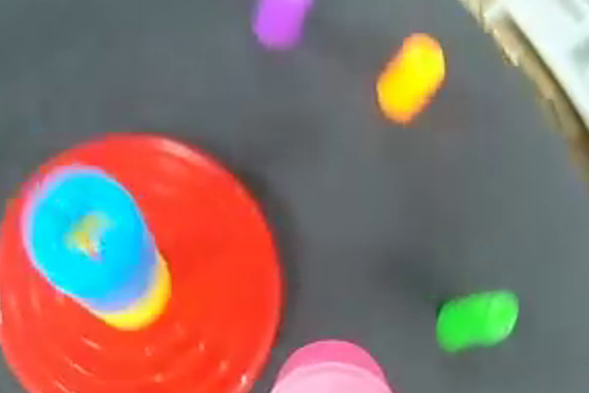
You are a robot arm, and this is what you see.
What would you say the width of the green cylinder is? Give it in cm. Answer: approx. 3.2 cm
depth of the green cylinder
Give it in cm. Answer: approx. 25.5 cm
